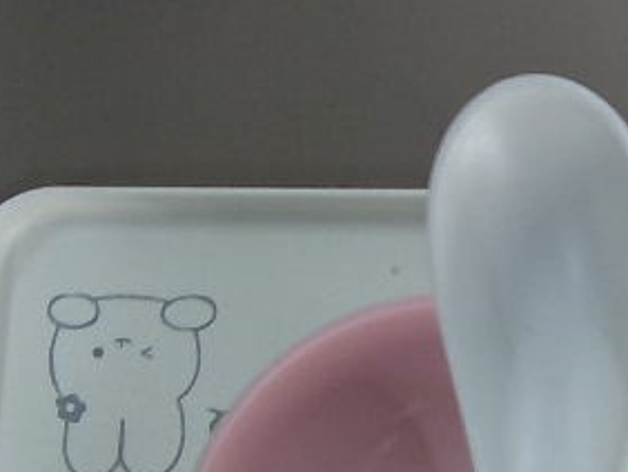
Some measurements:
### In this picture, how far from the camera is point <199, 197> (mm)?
352mm

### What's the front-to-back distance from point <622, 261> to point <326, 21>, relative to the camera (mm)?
177mm

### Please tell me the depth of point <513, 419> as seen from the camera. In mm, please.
166mm

